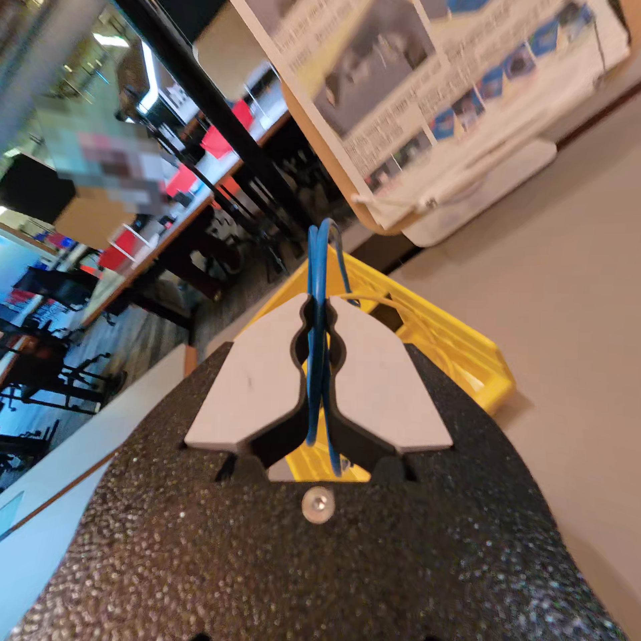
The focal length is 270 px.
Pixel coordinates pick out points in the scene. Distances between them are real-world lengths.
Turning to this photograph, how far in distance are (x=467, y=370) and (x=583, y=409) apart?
98 millimetres

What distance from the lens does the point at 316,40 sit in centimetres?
27.9

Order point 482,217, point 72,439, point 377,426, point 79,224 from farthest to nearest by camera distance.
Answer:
point 79,224 > point 72,439 > point 482,217 > point 377,426

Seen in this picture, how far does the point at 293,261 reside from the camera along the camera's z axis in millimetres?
1949

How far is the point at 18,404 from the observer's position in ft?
14.406

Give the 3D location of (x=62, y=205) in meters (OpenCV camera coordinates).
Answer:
(-1.258, -0.561, 1.312)

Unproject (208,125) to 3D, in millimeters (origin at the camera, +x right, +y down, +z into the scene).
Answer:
(-851, -1490, 2050)

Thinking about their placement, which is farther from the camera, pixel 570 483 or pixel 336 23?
pixel 336 23

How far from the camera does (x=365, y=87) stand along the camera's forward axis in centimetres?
29.2

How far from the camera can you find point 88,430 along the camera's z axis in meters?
0.715

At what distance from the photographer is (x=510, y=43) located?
0.904 feet

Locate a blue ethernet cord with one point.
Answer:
[317,347]

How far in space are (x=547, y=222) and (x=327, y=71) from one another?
319 millimetres

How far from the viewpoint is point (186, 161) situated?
4.052ft

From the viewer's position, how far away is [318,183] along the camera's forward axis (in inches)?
84.04

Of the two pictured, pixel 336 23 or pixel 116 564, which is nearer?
pixel 116 564

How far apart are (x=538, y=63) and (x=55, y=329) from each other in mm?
6239

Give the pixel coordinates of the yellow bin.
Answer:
[451, 350]

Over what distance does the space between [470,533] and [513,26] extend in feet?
1.426

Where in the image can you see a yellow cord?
[367, 297]
